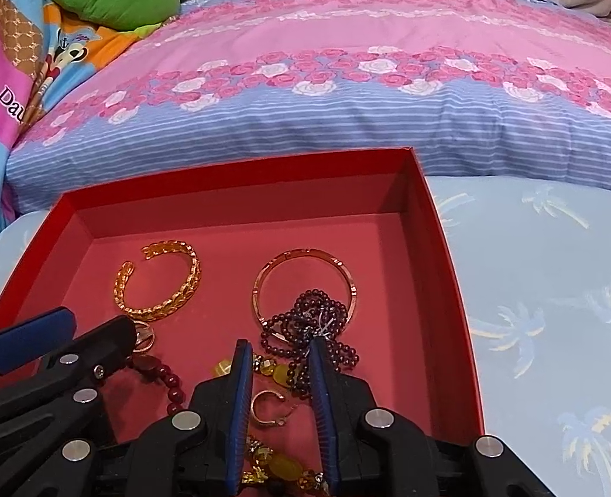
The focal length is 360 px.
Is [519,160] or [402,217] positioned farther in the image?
[519,160]

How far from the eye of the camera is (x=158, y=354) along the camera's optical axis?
178 millimetres

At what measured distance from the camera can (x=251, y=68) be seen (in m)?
0.350

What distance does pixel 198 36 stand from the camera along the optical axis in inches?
19.90

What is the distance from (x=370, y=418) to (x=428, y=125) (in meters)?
0.239

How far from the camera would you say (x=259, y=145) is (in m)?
0.287

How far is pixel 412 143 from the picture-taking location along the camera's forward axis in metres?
0.264

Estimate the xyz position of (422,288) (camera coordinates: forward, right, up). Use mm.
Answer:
(177, 59, -20)

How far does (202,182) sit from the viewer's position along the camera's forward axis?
8.37 inches

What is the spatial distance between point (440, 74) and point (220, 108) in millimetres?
199

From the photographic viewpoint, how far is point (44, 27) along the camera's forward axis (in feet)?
1.413

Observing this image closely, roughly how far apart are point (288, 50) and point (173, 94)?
14.3 centimetres

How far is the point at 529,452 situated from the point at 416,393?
0.062m

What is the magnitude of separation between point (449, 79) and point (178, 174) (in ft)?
0.797

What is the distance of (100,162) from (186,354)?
0.785 feet

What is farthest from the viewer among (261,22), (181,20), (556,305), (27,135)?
(181,20)

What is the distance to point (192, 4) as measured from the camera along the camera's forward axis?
76.2cm

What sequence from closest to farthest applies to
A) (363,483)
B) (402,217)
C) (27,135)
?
1. (363,483)
2. (402,217)
3. (27,135)

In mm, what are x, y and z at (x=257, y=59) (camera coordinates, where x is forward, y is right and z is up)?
(371, -52, 215)

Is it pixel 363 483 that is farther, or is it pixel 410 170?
pixel 410 170

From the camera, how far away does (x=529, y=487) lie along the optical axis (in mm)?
48

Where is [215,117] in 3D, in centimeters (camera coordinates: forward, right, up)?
(28.3, -7.4, 11.0)

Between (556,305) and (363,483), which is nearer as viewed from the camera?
(363,483)
